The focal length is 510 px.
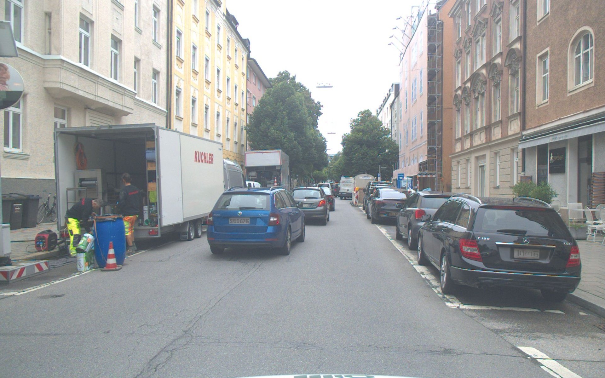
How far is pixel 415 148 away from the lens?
47352 mm

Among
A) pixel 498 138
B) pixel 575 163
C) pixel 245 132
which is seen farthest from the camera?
pixel 245 132

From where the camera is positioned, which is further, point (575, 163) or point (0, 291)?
point (575, 163)

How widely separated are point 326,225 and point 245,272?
35.5ft

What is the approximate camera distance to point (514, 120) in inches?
977

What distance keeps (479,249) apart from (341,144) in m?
64.0

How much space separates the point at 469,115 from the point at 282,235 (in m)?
26.9

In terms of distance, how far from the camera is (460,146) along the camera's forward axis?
1403 inches

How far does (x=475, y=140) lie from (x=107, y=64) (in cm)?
2143

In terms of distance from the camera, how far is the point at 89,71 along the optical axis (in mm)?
20791

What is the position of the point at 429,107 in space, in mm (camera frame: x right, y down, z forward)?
(11524, -7064, 48099)

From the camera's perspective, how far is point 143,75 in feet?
92.5

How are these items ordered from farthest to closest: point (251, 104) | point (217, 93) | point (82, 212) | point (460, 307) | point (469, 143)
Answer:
point (251, 104) → point (217, 93) → point (469, 143) → point (82, 212) → point (460, 307)

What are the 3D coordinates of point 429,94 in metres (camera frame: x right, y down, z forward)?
(11.55, -8.30, 48.21)

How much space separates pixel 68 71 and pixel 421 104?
3160cm

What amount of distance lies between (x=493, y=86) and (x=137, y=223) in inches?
882

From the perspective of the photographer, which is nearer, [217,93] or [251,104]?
[217,93]

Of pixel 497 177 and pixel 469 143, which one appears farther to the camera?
pixel 469 143

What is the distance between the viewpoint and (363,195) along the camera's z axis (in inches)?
1661

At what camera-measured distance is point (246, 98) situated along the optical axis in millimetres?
58455

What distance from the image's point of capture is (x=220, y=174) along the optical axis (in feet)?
57.0

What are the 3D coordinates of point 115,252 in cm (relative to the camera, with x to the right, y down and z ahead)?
(-356, 118, 943)

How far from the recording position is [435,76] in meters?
43.7
